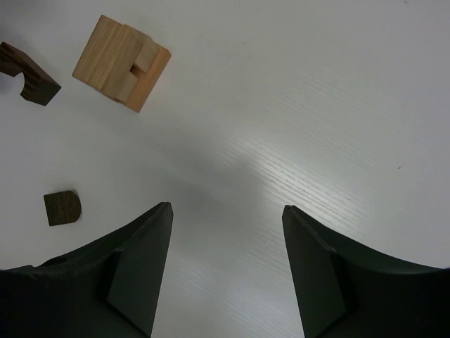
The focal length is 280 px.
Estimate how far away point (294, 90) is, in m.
0.300
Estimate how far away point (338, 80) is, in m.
0.298
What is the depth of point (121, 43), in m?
0.235
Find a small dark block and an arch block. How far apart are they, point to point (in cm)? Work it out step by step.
Small dark block: pixel (62, 208), depth ≈ 29.6 cm
Arch block: pixel (28, 77), depth ≈ 28.6 cm
Offset in the image plane ≈ 14.0 cm
Depth offset = 29.6 - 28.6 = 1.0 cm
Straight-line distance = √(offset in the image plane² + depth offset²) = √(14.0² + 1.0²) = 14.0 cm
